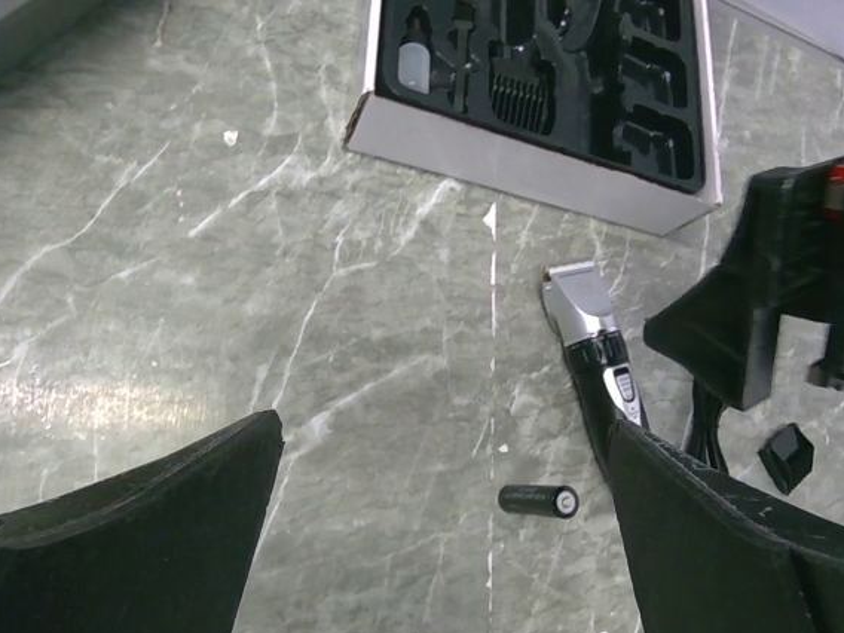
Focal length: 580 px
Q1. If this photo were rotated a quarter turn clockwise, which part would the silver-and-black clipper end up in, top or bottom?
A1. bottom

Q2. Reading the camera's view from left to right, is the gripper reached after the silver-and-black clipper?
A2. no

